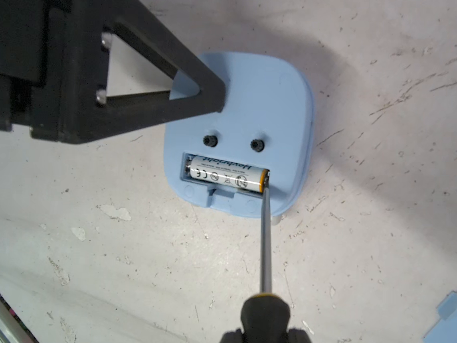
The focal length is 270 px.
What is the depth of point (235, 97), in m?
0.158
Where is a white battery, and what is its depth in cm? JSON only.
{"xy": [227, 173], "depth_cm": 16.3}
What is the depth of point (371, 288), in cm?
18.1
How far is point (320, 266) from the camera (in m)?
0.190
